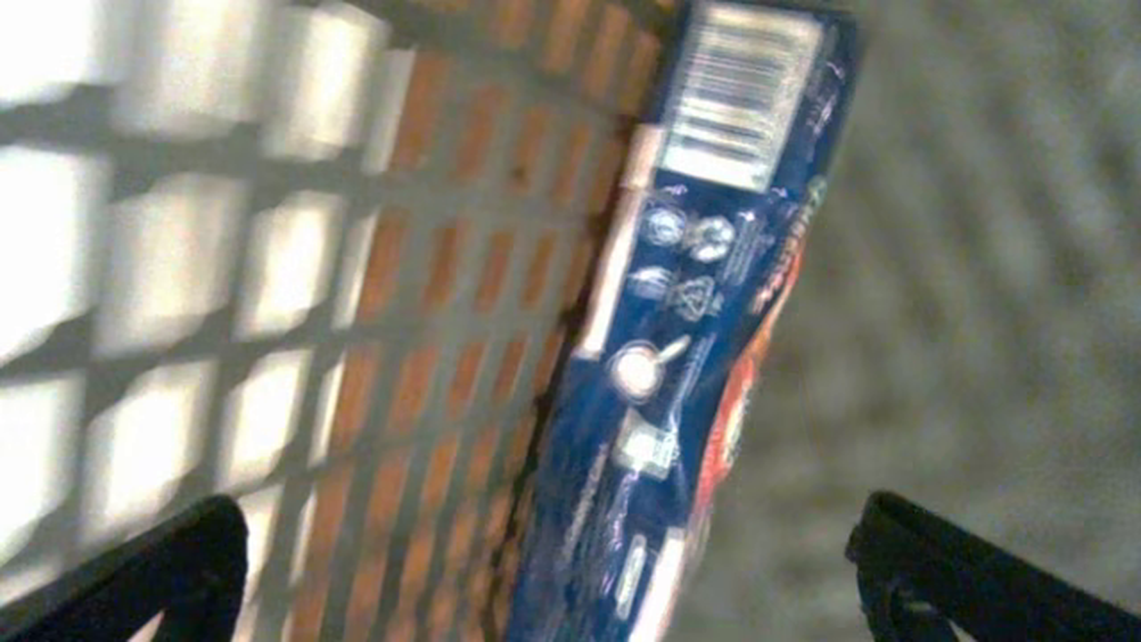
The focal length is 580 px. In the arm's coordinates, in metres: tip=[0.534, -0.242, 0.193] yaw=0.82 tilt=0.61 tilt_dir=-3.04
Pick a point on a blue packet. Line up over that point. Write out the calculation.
Blue packet: pixel (738, 134)
Spot straight below the gripper: (705, 420)
Offset right in the image ~ 0.008 m
Offset up in the image ~ 0.080 m
Image right, in the arm's axes = (cos(yaw), sin(yaw)) = (cos(0.82), sin(0.82)) = (0.682, 0.731)
Image up, in the arm's axes = (-sin(yaw), cos(yaw)) = (-0.731, 0.682)
Move = offset right * image right + offset up * image up = 0.008 * (0.682, 0.731) + 0.080 * (-0.731, 0.682) = (-0.053, 0.060) m
Target = tip + move = (0.534, -0.242) + (-0.053, 0.060) = (0.481, -0.182) m
Length of the move = sqrt((-0.053)**2 + 0.060**2) = 0.080 m
Lined up to begin with (within 0.02 m)? 0.080 >= 0.02, so no
